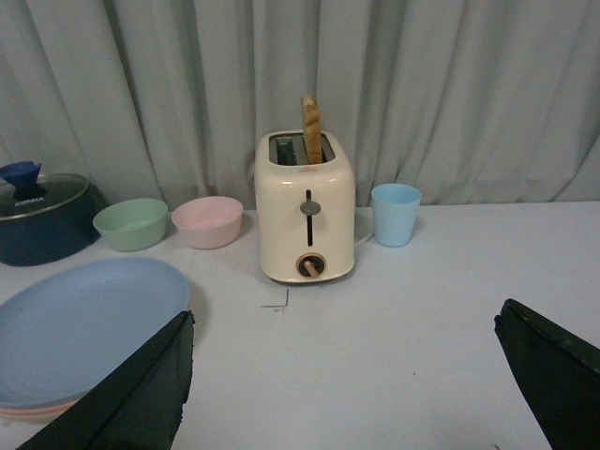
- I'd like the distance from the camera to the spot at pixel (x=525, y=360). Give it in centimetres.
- 8.9cm.
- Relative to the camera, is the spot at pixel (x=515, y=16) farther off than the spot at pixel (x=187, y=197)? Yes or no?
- No.
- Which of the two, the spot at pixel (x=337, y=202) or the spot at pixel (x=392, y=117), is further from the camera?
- The spot at pixel (x=392, y=117).
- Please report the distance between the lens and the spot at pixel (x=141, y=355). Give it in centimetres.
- 7.9cm.
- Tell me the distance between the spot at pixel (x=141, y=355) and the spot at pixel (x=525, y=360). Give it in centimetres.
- 8.8cm.
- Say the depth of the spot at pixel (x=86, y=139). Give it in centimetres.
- 61.9cm.
